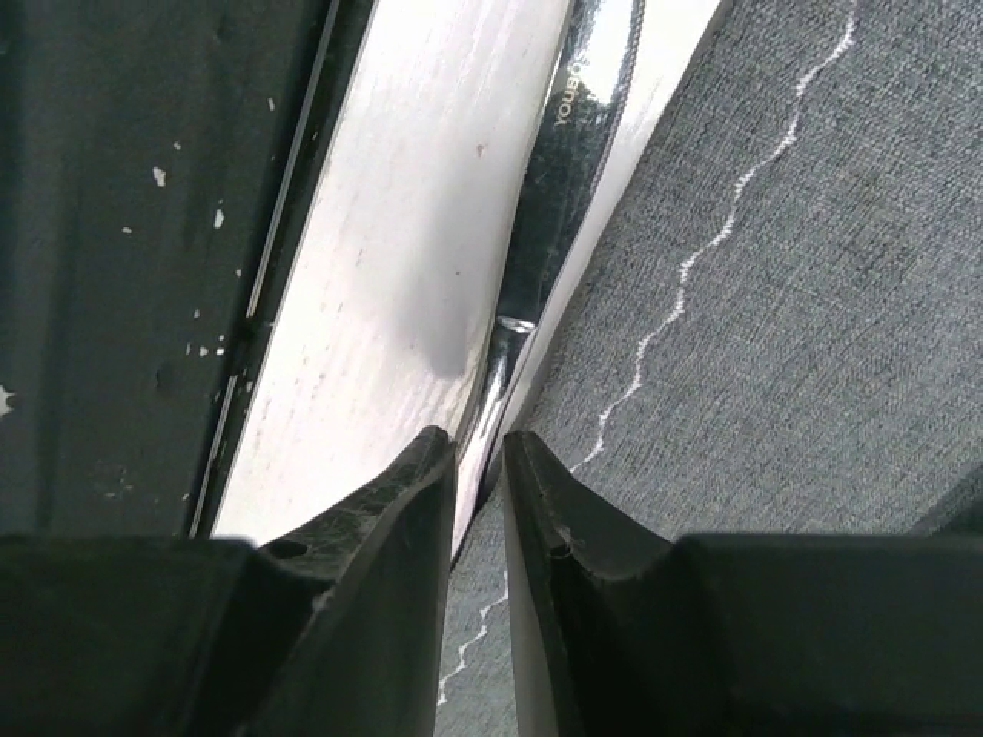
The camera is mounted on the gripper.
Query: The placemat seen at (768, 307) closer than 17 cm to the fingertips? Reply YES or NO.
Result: YES
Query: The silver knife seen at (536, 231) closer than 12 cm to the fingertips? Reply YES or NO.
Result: YES
